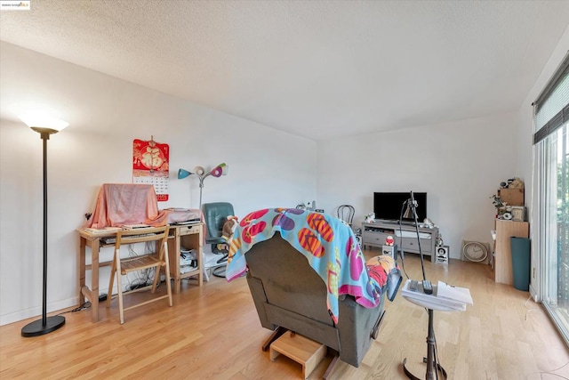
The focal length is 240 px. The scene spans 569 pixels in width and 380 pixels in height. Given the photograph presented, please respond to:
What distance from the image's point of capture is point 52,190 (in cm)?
237

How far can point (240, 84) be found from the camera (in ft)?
9.31

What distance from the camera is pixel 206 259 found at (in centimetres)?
361

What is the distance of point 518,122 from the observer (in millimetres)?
3600

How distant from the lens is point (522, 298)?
264cm

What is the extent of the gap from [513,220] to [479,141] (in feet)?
5.13

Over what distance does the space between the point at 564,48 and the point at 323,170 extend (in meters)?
4.28

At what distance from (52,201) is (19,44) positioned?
1440mm

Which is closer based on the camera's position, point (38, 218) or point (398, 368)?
point (398, 368)

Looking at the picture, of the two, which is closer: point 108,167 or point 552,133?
point 552,133

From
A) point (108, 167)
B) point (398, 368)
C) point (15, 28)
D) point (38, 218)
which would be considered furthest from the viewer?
point (108, 167)

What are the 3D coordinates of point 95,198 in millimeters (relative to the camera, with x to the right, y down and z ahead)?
(-2070, 97, 2621)

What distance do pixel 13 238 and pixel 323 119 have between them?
4099 millimetres

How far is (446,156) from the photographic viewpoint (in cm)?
432

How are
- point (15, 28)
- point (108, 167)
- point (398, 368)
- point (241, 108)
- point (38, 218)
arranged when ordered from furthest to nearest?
point (241, 108)
point (108, 167)
point (38, 218)
point (15, 28)
point (398, 368)

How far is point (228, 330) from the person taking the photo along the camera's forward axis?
2076mm

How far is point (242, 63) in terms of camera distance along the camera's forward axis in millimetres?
2373

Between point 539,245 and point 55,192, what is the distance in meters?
5.05

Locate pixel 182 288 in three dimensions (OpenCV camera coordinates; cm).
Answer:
(-126, 123, 297)

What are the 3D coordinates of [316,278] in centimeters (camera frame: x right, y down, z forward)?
(18, 51, 138)

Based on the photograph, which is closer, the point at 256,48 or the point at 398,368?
the point at 398,368

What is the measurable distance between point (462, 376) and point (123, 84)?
407cm

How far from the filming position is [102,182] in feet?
8.73
